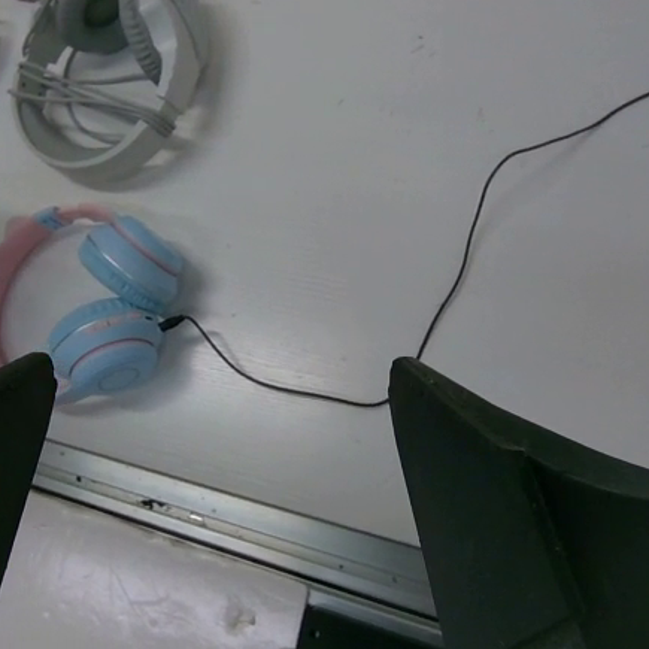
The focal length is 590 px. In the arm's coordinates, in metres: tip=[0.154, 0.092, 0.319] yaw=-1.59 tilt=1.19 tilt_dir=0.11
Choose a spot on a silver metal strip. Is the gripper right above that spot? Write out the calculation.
Silver metal strip: pixel (358, 573)
Where the gripper would land: (364, 438)
Gap right in the picture: about -0.009 m
Gap up in the picture: about -0.092 m
Picture right, in the arm's axes = (cos(yaw), sin(yaw)) = (cos(-1.59), sin(-1.59)) = (-0.019, -1.000)
Picture up, in the arm's axes = (-sin(yaw), cos(yaw)) = (1.000, -0.019)
Move = gap right * picture right + gap up * picture up = -0.009 * (-0.019, -1.000) + (-0.092) * (1.000, -0.019) = (-0.092, 0.011) m
Goal = tip + move = (0.154, 0.092) + (-0.092, 0.011) = (0.062, 0.103) m
Length of the move = sqrt((-0.092)^2 + 0.011^2) = 0.093 m
Lined up (within 0.02 m)? 0.093 >= 0.02, so no
